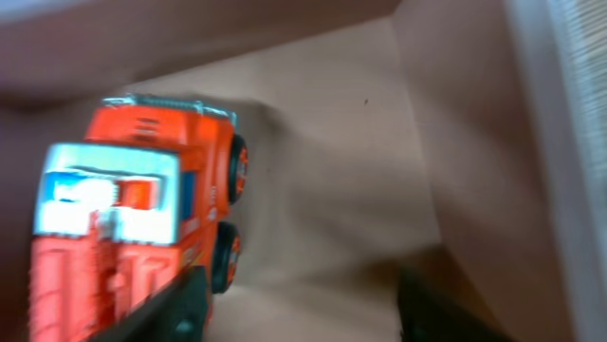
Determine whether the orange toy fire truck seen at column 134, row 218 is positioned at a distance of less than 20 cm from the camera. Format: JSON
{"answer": true}
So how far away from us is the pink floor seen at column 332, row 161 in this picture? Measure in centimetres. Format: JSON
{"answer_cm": 16.4}
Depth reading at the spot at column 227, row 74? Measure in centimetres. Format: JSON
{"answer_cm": 15.7}
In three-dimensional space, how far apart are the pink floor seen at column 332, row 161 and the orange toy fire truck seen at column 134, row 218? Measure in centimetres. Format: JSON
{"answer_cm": 10.0}
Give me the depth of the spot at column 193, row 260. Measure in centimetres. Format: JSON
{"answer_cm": 10.3}
